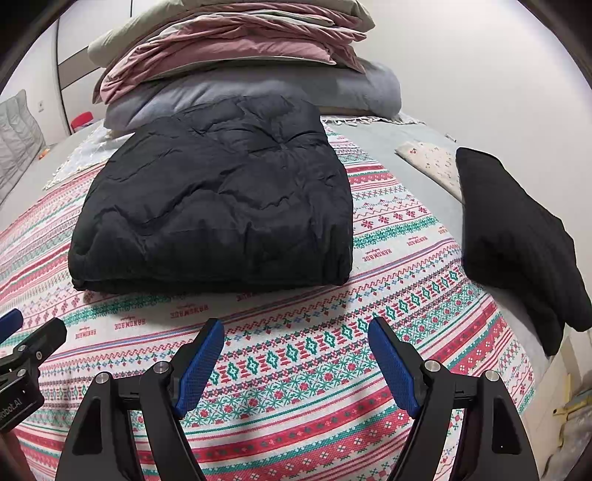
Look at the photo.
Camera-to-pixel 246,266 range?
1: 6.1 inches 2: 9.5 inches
1
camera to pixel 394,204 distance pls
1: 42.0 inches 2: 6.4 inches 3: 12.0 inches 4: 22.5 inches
3
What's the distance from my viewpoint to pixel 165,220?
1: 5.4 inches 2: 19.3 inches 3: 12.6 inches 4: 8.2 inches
1
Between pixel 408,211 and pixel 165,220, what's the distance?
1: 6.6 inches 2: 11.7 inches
2
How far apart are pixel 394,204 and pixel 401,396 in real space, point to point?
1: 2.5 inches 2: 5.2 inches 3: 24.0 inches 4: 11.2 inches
4
